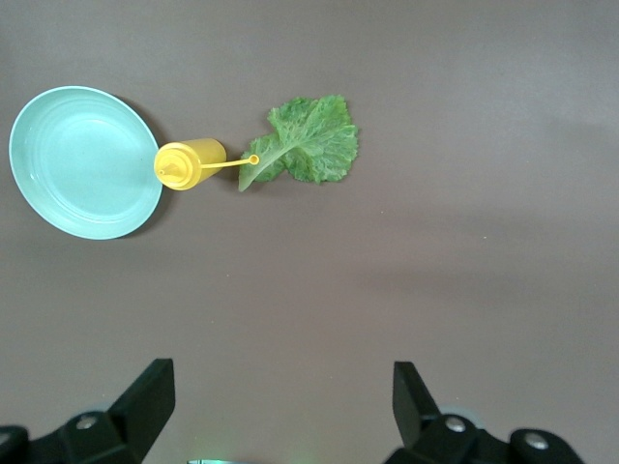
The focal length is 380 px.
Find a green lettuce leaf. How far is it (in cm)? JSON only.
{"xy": [312, 144], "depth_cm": 48.4}
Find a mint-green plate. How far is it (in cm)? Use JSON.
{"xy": [82, 150], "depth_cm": 50.1}
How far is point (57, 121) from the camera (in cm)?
48.8
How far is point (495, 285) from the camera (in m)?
0.558
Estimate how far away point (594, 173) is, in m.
0.510
